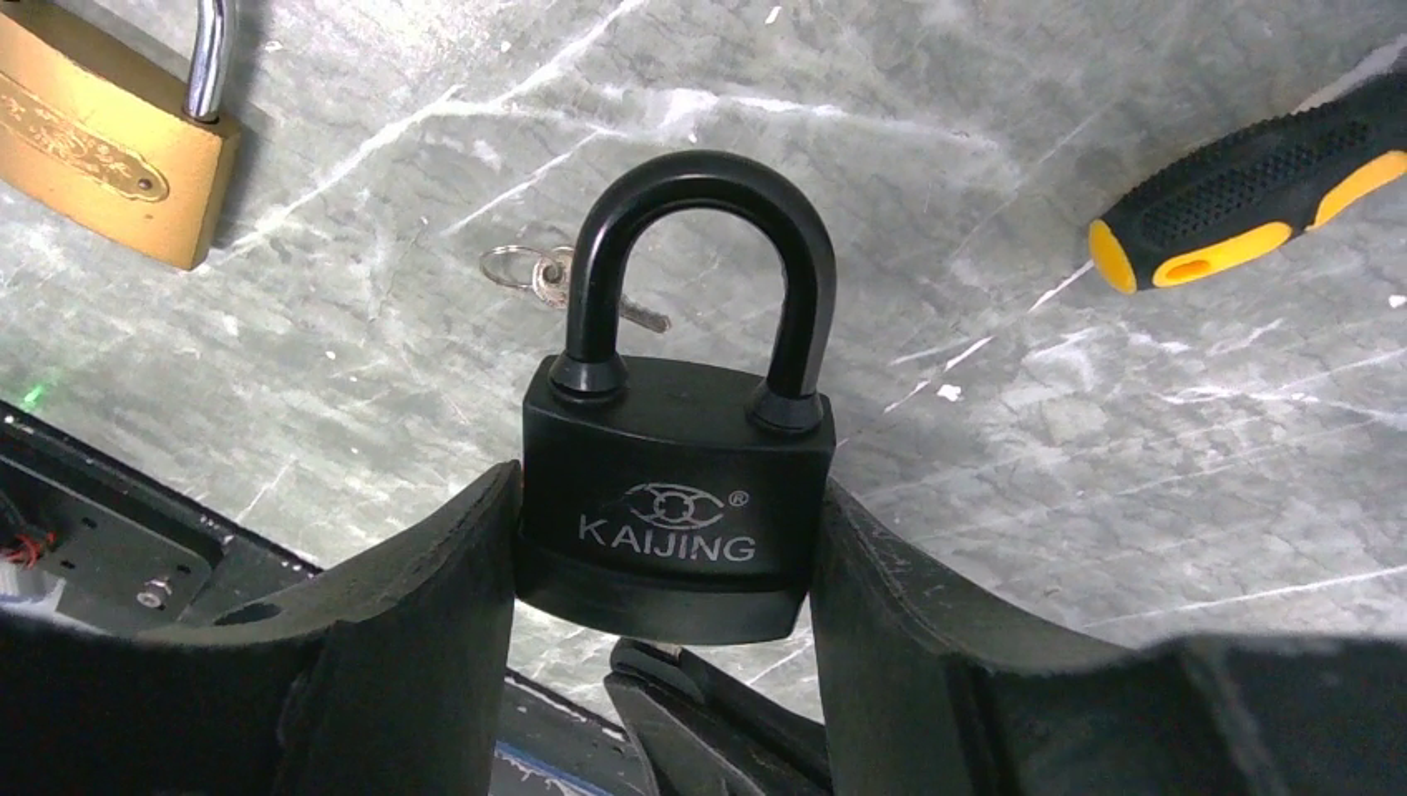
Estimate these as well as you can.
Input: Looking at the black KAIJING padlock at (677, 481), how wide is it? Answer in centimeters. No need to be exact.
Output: Approximately 5 cm.
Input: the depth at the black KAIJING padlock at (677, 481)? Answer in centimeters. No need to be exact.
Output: Close to 12 cm.
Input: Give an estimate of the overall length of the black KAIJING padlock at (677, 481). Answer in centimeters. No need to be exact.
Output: Roughly 8 cm at its longest.
